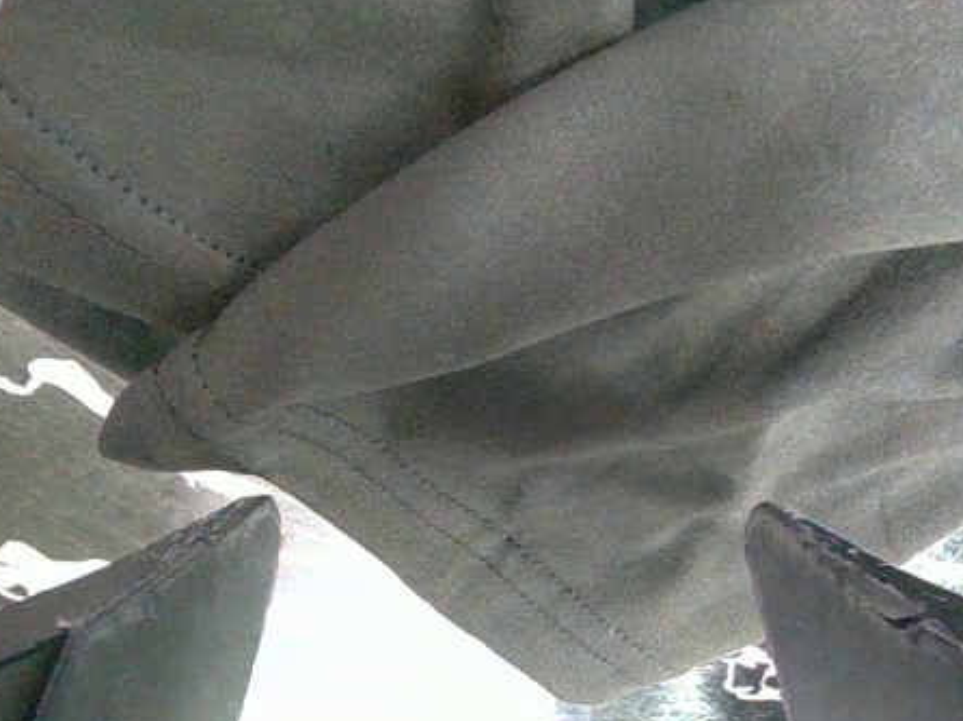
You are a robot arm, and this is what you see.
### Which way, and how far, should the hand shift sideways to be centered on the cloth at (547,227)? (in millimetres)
right 5 mm

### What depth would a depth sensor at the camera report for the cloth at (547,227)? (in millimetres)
102 mm

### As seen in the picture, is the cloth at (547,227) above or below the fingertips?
above

